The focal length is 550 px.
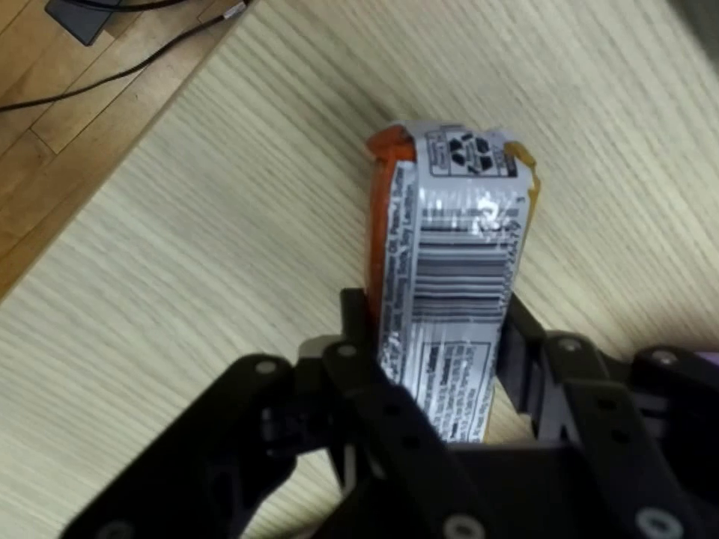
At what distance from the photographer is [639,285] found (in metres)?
0.223

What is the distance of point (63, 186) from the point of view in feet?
2.995

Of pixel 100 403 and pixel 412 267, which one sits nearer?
pixel 412 267

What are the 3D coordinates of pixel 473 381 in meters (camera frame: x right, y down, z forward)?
(0.032, 0.031, 0.156)

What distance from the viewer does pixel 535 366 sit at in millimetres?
133

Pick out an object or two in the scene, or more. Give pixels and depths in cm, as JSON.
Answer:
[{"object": "snack bar", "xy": [465, 247], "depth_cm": 13.7}]

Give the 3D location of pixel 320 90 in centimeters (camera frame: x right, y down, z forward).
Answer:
(-1.3, -5.9, 18.0)

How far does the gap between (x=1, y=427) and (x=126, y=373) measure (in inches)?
2.56

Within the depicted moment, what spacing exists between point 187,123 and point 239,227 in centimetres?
4.1

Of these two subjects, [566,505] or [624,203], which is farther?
[624,203]

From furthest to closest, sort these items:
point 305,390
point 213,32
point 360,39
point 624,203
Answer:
point 213,32 → point 624,203 → point 360,39 → point 305,390

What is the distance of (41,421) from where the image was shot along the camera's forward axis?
23.0cm

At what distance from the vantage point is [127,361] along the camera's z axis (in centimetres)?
22.0

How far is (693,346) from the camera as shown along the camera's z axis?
0.781ft

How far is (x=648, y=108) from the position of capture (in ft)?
0.629

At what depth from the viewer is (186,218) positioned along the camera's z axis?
0.195 meters

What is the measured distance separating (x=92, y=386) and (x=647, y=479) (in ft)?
0.692

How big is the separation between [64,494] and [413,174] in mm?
231
